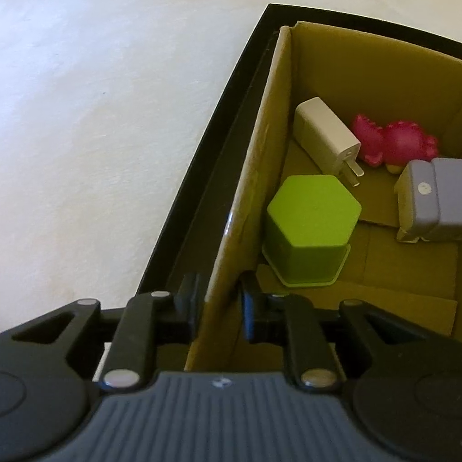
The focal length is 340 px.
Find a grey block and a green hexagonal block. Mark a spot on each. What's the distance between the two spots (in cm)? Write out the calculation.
Grey block: at (440, 196), depth ≈ 16.5 cm
Green hexagonal block: at (309, 230), depth ≈ 15.5 cm
Gap across the image ≈ 8.6 cm
Depth gap = 16.5 - 15.5 = 1.0 cm
Distance = sqrt(gap across the image^2 + depth gap^2) = sqrt(8.6^2 + 1.0^2) = 8.7 cm
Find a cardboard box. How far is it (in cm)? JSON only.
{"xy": [253, 178], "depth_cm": 14.0}
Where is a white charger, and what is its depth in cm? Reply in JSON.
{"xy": [325, 139], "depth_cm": 18.8}
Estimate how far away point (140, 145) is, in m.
0.274
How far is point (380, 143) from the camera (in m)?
0.194
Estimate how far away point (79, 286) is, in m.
0.239
